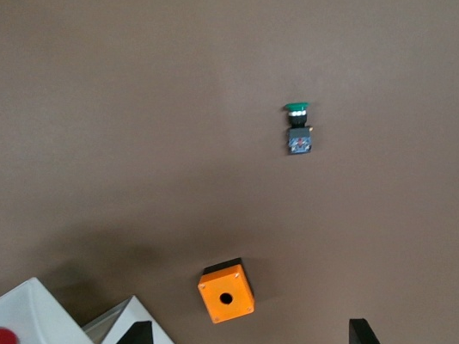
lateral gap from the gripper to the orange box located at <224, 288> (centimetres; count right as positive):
-6.6
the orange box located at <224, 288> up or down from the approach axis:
down
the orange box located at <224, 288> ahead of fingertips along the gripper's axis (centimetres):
37.4
